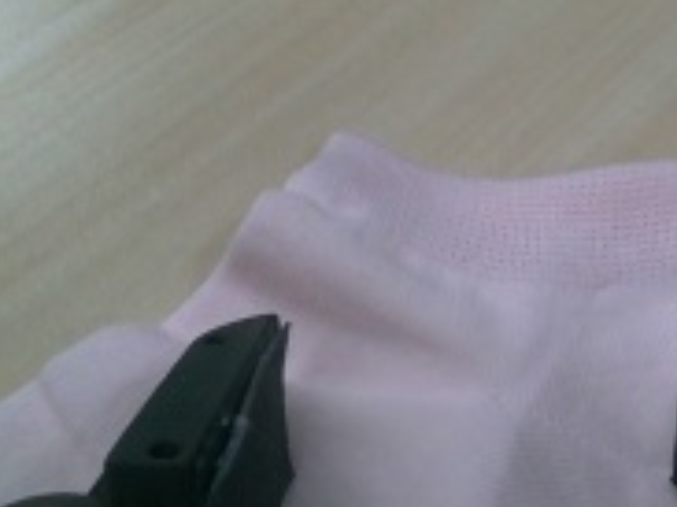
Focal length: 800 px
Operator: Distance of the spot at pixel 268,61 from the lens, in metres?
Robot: 0.151 m
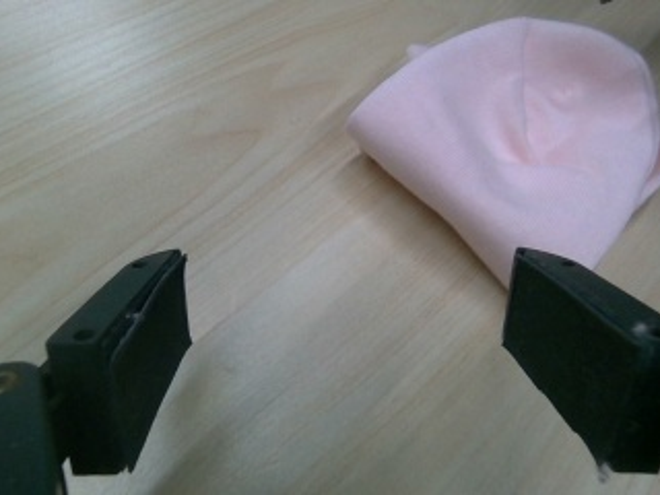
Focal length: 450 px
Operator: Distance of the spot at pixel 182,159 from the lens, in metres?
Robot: 0.148 m
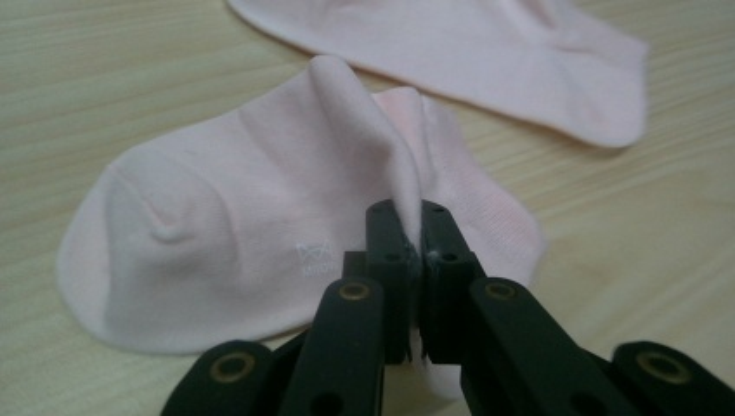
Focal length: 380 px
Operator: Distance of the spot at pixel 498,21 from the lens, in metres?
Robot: 0.176 m
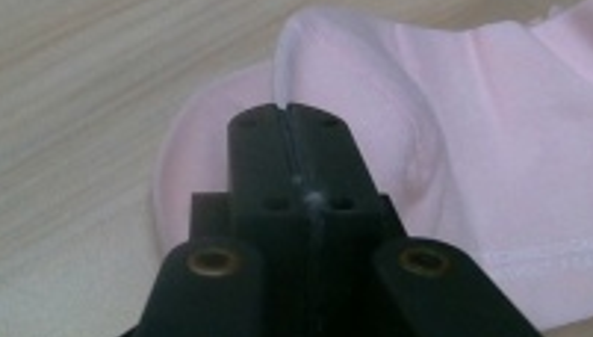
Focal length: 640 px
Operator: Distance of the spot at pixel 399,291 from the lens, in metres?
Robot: 0.070 m
